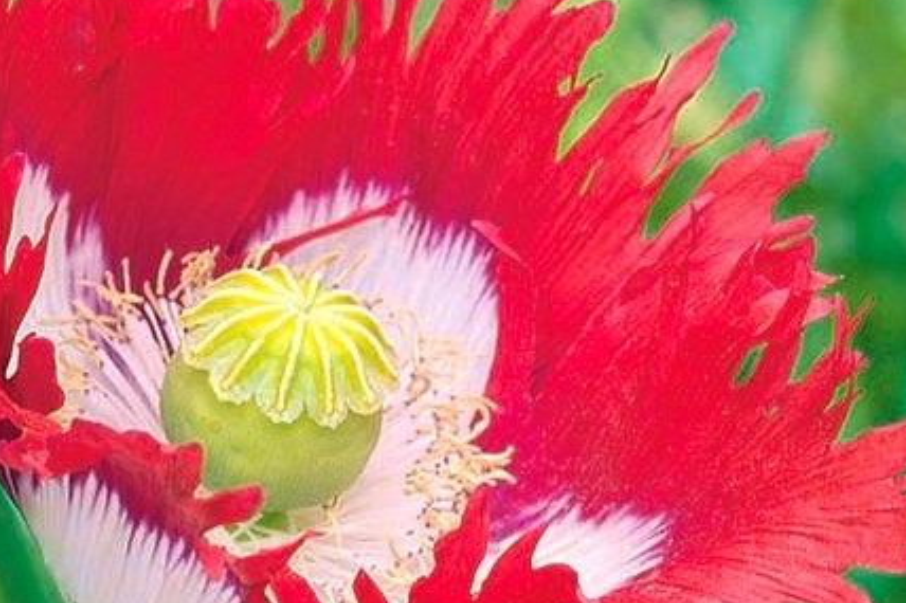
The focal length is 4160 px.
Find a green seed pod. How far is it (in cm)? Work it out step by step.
Location: (278, 386)
Edge pixels: (242, 269), (316, 502)
Size in the image = √((316 − 242)² + (502 − 269)²) = 244 px
True size ≈ 2.0 cm
Distance = focal length × true size ÷ size in the image = 4160 × 2.0 ÷ 244 = 34.1 cm
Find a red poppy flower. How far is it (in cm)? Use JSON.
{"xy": [375, 356], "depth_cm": 34.3}
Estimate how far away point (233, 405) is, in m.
0.341
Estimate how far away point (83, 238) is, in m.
0.352
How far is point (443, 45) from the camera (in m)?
0.351
